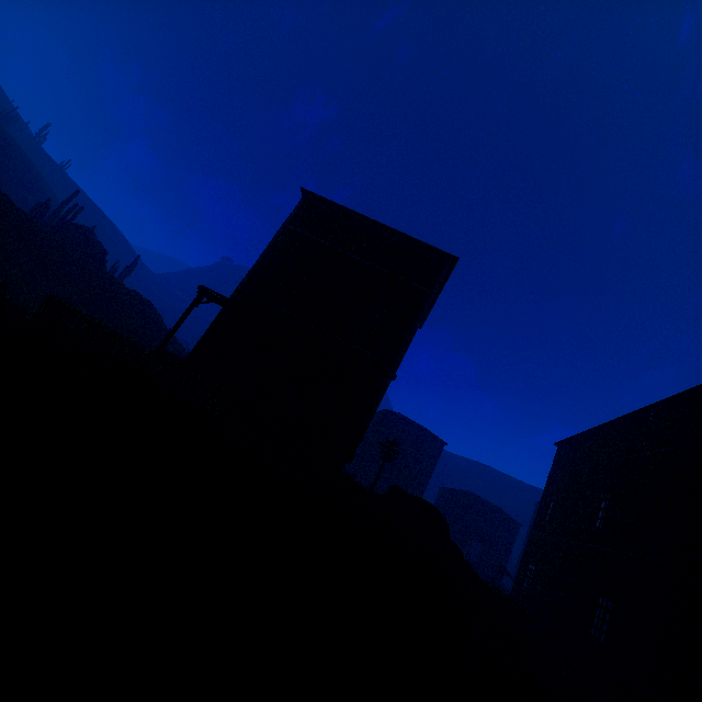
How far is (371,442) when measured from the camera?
40438 mm

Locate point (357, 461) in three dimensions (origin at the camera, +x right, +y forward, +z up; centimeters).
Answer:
(72, 4203, -1320)

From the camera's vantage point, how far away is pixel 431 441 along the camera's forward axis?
41688mm

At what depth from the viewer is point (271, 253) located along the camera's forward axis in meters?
16.6

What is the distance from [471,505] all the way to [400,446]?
11102mm

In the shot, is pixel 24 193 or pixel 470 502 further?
pixel 24 193

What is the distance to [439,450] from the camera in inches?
1639

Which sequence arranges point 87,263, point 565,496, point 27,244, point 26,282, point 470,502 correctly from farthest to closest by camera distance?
1. point 470,502
2. point 87,263
3. point 27,244
4. point 26,282
5. point 565,496

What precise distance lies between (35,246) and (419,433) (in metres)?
38.5

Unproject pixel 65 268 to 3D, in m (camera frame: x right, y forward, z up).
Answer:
(-20.86, 25.62, 6.05)

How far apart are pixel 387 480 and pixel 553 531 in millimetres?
22173

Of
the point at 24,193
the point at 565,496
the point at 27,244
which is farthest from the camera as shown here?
the point at 24,193

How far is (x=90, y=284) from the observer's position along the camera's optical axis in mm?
26953

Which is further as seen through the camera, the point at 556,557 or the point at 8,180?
the point at 8,180

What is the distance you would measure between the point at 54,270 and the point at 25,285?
336 centimetres

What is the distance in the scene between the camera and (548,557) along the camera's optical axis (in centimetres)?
1841

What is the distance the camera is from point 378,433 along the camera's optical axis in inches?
1608

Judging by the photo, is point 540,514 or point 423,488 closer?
point 540,514

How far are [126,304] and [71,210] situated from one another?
50.3 ft

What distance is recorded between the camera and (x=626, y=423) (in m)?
16.4

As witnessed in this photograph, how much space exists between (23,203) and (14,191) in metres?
1.49

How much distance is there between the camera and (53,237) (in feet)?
86.8

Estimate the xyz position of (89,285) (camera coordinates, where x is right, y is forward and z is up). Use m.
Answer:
(-19.95, 26.77, 4.98)
